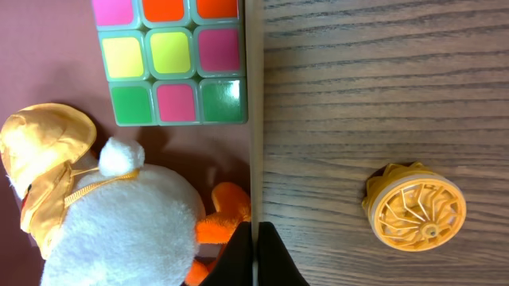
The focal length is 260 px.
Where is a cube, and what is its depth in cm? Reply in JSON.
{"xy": [131, 94], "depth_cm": 11.3}
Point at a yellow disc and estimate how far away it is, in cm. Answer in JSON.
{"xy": [414, 205], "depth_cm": 14.4}
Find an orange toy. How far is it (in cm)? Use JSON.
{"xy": [216, 226], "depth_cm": 14.6}
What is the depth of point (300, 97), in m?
0.155
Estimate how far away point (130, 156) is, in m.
0.142
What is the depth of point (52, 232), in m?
0.133
